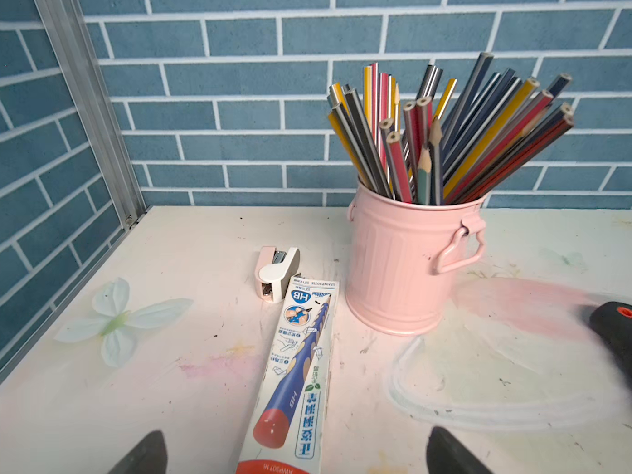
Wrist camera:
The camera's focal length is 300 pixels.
Looking at the image, is the pink pencil bucket at 408,270 situated on the gripper's left or right?
a. left
b. right
b. right
What's the lateral misalignment of the small stapler at 276,272 relative to the jaws (inches)?
left by 0.7 in
Is the pencil box at 290,383 within a radius of 2.7 in around the gripper fingertips?
a. Yes
b. No
b. No
Distance from the jaw tips to the pink pencil bucket at 408,270 along the approach axis?
a. 3.4 in
b. 1.5 in
c. 2.2 in
d. 5.2 in
d. 5.2 in
For this image, determine the depth of the small stapler at 276,272.
a. 15.9 in
b. 11.2 in
b. 11.2 in
